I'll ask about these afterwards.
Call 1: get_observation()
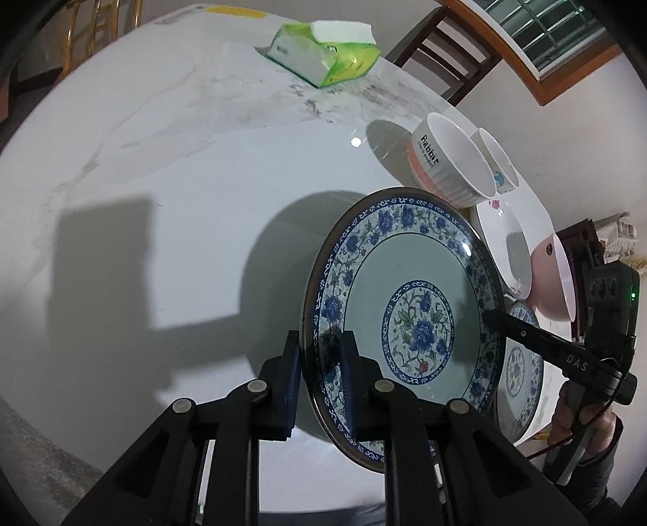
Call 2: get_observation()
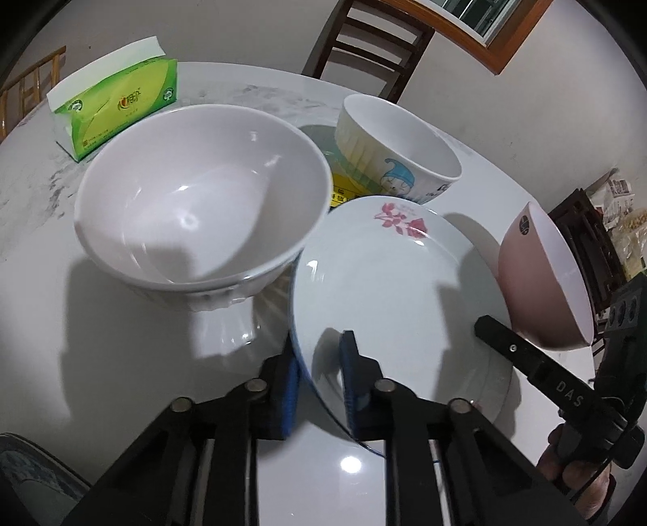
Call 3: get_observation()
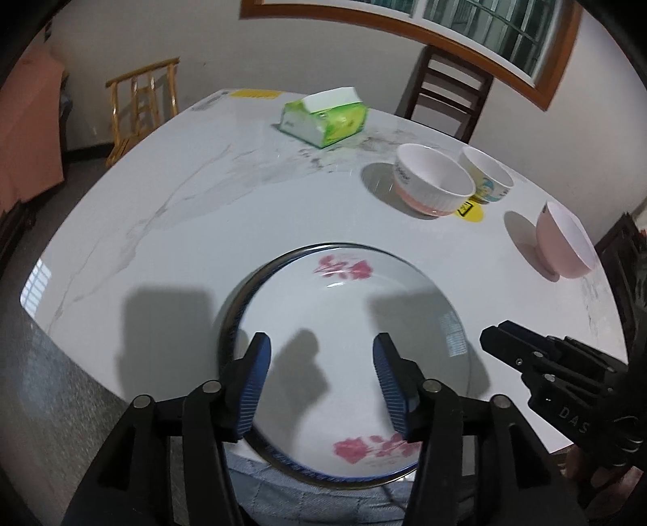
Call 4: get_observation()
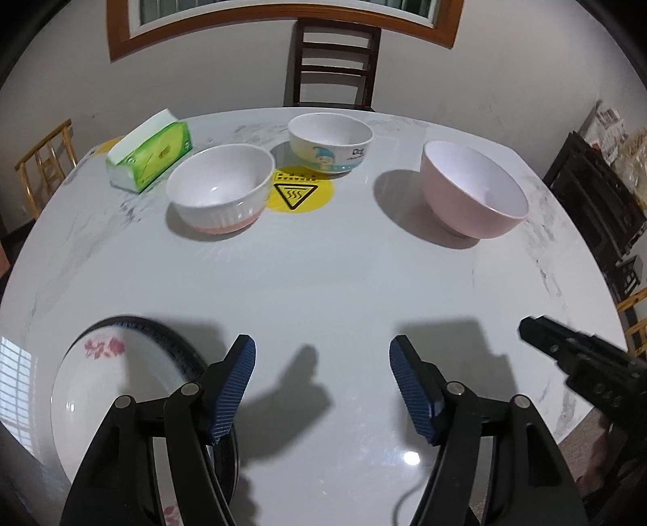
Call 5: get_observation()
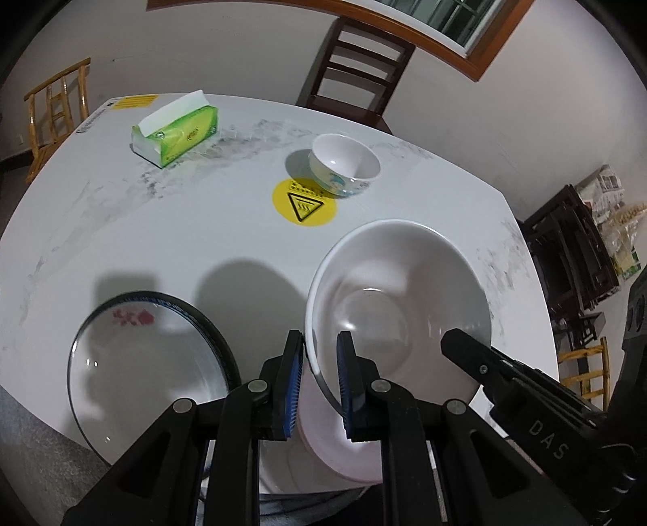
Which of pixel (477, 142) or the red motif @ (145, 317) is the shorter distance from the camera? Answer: The red motif @ (145, 317)
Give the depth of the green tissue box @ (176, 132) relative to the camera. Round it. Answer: Around 29 cm
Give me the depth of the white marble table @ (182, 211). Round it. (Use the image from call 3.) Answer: Around 26 cm
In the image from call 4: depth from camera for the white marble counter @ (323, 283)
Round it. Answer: Around 23 cm
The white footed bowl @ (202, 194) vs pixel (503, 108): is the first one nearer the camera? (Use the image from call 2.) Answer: Yes
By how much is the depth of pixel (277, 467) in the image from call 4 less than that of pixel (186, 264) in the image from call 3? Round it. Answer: 8 cm
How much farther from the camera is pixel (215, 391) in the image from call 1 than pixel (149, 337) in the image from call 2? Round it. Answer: 2 cm
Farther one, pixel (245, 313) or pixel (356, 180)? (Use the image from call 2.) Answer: Pixel (356, 180)
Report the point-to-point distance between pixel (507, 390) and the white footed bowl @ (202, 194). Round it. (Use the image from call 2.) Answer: Around 25 cm
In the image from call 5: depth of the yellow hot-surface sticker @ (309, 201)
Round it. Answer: Around 36 cm
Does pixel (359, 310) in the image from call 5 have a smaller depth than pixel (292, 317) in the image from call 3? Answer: Yes
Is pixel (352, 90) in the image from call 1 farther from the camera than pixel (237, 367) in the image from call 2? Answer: Yes
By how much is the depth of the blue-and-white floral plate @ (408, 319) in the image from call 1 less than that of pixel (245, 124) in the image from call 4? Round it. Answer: 25 cm
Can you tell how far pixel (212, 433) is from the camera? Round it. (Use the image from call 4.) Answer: Around 6 cm
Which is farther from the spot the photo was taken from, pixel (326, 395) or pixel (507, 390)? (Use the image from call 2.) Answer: Pixel (507, 390)
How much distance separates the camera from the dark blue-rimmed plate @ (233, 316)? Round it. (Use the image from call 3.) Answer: Around 16 cm
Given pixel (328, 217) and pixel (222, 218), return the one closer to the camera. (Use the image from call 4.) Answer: Pixel (222, 218)
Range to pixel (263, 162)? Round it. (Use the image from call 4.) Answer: Around 25 cm
